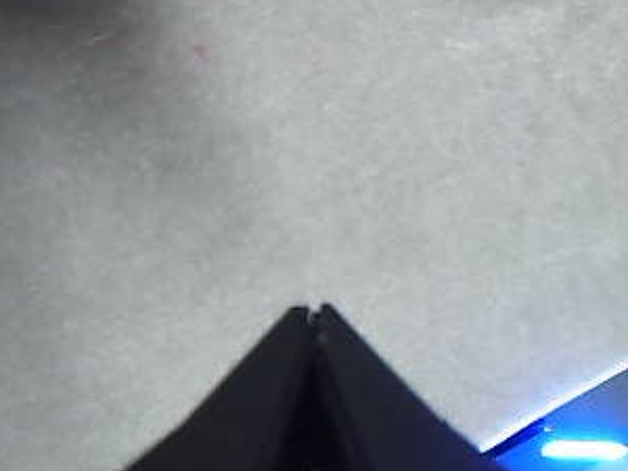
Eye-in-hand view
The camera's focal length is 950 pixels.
Input: How much distance separates the camera from the bare table near 151,145? Report lengths in meters. Digits only.
Output: 0.290
Input: How much distance separates the camera from the point at 63,107? Report lengths in meters. Digits only.
Output: 0.286
Input: How much distance separates the camera from the point at 111,47? Report lengths in meters. Digits only.
Output: 0.291
Input: How much distance separates the camera from the point at 490,195? Report lengths in meters. Digits only.
Output: 0.311
Input: How much distance separates the camera from the point at 405,178? Report lengths in meters. Digits only.
Output: 0.306
Input: How much distance separates the camera from the point at 74,5? Report lengths in meters. Digits only.
Output: 0.290
Input: Could you estimate how far the point at 315,189 is from the camera? Report lengths in meters. Digits only.
Output: 0.299
